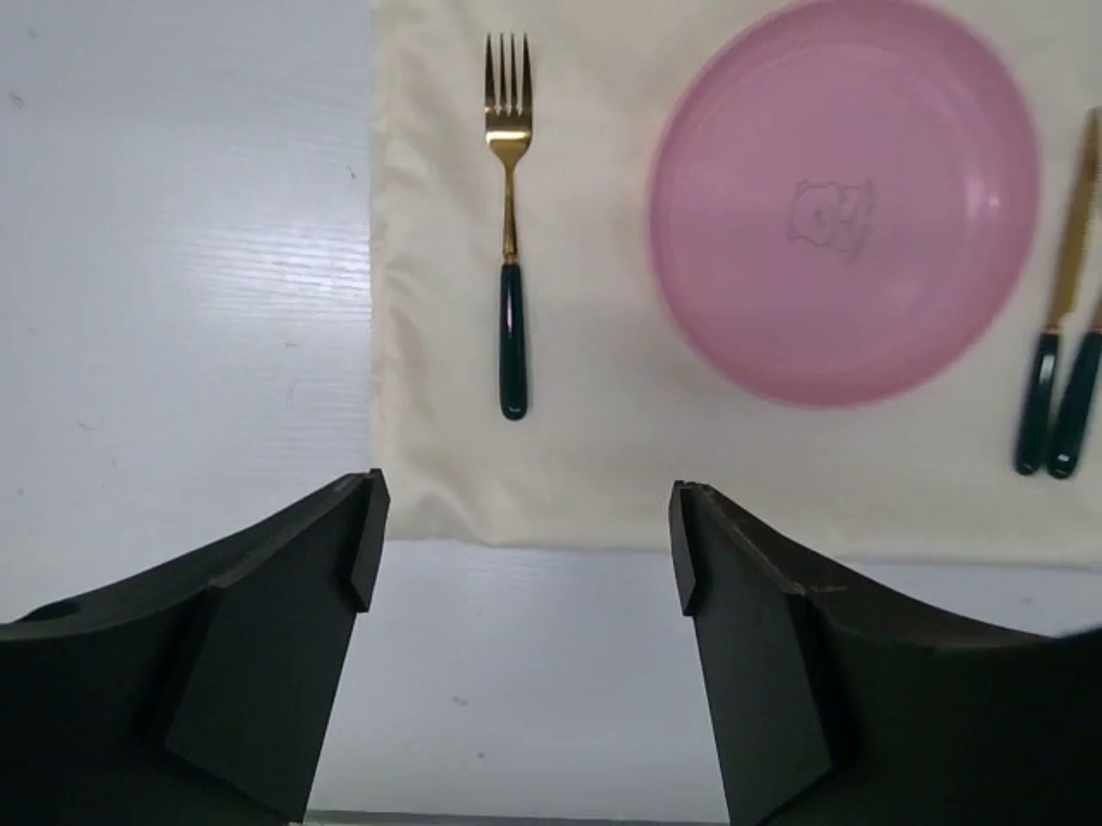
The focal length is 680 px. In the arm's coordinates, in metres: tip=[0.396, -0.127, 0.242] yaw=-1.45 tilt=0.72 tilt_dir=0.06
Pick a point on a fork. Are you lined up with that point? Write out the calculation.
Fork: at (507, 95)
Spot straight below the gripper: (520, 384)
Gap right in the picture ≈ -0.006 m
Gap up in the picture ≈ 0.147 m
Picture right, in the arm's axes = (cos(yaw), sin(yaw)) = (cos(-1.45), sin(-1.45)) = (0.121, -0.993)
Picture up, in the arm's axes = (-sin(yaw), cos(yaw)) = (0.993, 0.121)
Move = gap right × picture right + gap up × picture up = -0.006 × (0.121, -0.993) + 0.147 × (0.993, 0.121) = (0.145, 0.024) m
Goal = tip + move = (0.396, -0.127) + (0.145, 0.024) = (0.541, -0.103) m
Distance to move = √(0.145² + 0.024²) = 0.147 m
Lined up (within 0.02 m)? 0.147 ≥ 0.02, so no
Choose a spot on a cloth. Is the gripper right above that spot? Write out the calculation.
Cloth: at (908, 477)
Spot straight below the gripper: (520, 384)
Gap right in the picture ≈ 0.222 m
Gap up in the picture ≈ -0.055 m
Picture right, in the arm's axes = (cos(yaw), sin(yaw)) = (cos(-1.45), sin(-1.45)) = (0.121, -0.993)
Picture up, in the arm's axes = (-sin(yaw), cos(yaw)) = (0.993, 0.121)
Move = gap right × picture right + gap up × picture up = 0.222 × (0.121, -0.993) + (-0.055) × (0.993, 0.121) = (-0.028, -0.227) m
Goal = tip + move = (0.396, -0.127) + (-0.028, -0.227) = (0.368, -0.354) m
Distance to move = √((-0.028)² + (-0.227)²) = 0.229 m
Lined up (within 0.02 m)? 0.229 ≥ 0.02, so no
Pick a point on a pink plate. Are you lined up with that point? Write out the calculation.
Pink plate: at (848, 181)
Spot straight below the gripper: (520, 384)
Gap right in the picture ≈ 0.171 m
Gap up in the picture ≈ 0.107 m
Picture right, in the arm's axes = (cos(yaw), sin(yaw)) = (cos(-1.45), sin(-1.45)) = (0.121, -0.993)
Picture up, in the arm's axes = (-sin(yaw), cos(yaw)) = (0.993, 0.121)
Move = gap right × picture right + gap up × picture up = 0.171 × (0.121, -0.993) + 0.107 × (0.993, 0.121) = (0.127, -0.157) m
Goal = tip + move = (0.396, -0.127) + (0.127, -0.157) = (0.523, -0.284) m
Distance to move = √(0.127² + (-0.157)²) = 0.202 m
Lined up (within 0.02 m)? 0.202 ≥ 0.02, so no
